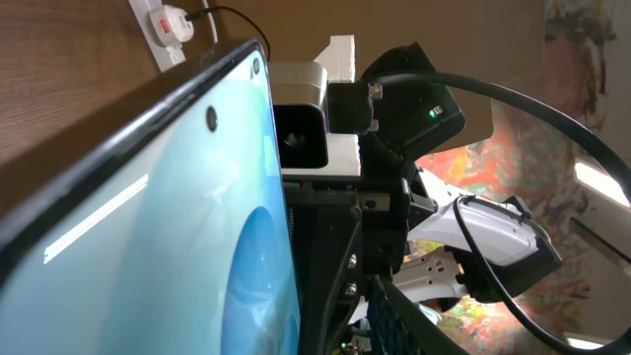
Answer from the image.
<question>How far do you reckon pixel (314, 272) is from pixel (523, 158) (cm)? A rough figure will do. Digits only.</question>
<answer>270</answer>
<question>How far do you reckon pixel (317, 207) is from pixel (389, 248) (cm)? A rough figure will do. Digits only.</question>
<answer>6</answer>
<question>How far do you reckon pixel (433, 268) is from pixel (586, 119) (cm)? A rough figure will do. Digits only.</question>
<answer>266</answer>
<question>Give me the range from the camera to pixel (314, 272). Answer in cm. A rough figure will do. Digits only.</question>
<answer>12</answer>
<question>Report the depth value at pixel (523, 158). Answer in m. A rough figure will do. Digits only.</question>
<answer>2.34</answer>
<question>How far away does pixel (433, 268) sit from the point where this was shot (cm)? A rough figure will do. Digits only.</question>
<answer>44</answer>
